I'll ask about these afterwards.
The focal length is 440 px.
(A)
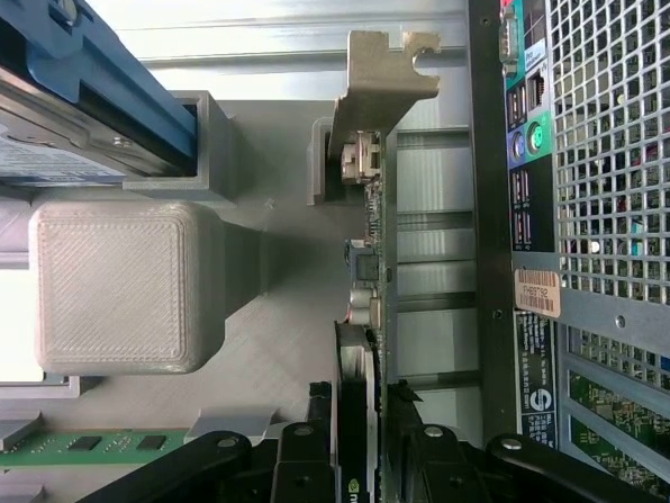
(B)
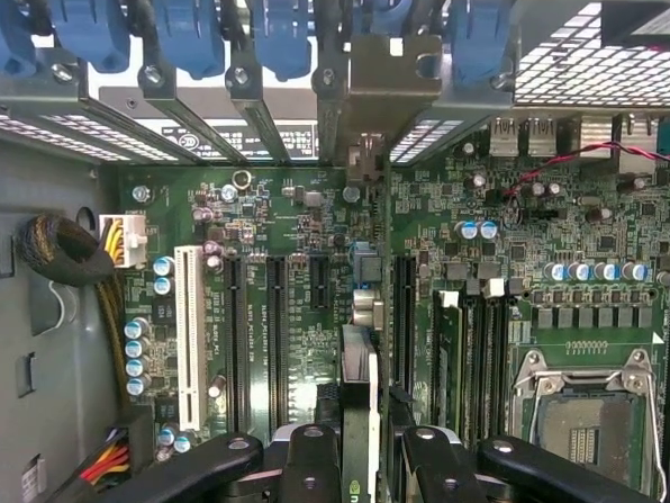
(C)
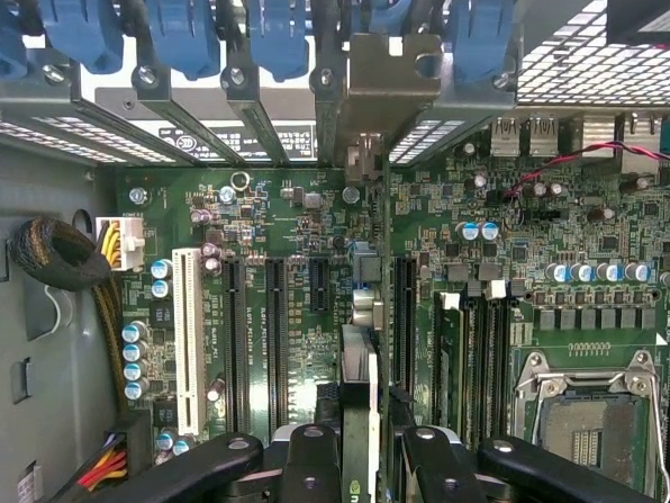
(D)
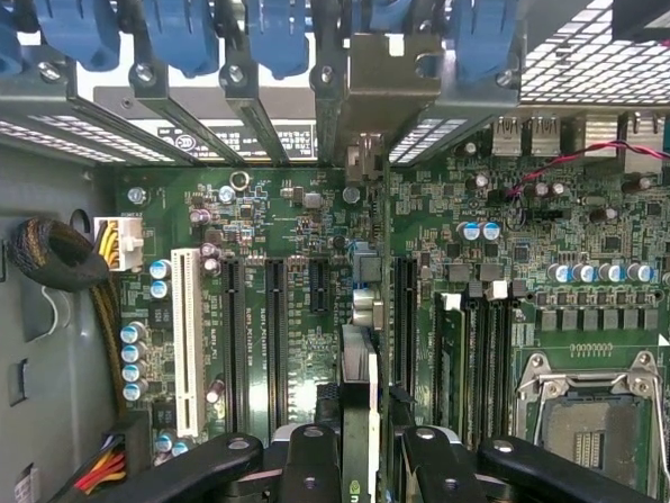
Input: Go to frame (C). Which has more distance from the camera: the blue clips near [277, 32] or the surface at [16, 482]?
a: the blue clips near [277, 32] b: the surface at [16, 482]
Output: b
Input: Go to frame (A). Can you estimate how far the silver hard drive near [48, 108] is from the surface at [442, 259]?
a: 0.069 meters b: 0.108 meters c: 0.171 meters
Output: c
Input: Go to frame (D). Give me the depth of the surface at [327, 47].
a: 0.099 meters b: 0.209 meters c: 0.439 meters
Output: a
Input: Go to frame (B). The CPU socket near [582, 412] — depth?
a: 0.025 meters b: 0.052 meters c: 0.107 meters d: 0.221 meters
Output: d
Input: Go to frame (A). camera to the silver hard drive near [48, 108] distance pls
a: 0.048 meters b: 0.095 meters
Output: b
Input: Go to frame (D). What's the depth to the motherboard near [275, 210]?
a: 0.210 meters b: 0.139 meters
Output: a
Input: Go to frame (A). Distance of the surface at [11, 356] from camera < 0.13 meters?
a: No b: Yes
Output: a
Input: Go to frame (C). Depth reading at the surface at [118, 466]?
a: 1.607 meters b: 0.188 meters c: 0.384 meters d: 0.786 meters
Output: b
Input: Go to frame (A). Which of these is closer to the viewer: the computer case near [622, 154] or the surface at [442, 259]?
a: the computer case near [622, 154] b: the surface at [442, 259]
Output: a
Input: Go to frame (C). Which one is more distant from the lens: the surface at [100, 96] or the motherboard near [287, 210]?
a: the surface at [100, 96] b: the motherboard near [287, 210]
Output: b
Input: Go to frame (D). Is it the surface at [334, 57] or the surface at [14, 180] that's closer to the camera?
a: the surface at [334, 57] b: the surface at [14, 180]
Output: a
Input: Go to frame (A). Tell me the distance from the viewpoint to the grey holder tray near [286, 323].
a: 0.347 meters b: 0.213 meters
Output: b
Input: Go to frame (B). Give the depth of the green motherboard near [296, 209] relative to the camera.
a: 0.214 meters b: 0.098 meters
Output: a
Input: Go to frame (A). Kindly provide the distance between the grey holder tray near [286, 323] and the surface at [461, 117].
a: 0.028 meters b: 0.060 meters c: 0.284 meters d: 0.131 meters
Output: d
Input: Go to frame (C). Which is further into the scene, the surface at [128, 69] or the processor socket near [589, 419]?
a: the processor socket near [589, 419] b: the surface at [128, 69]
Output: a
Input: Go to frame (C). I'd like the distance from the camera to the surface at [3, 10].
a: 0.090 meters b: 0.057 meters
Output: a
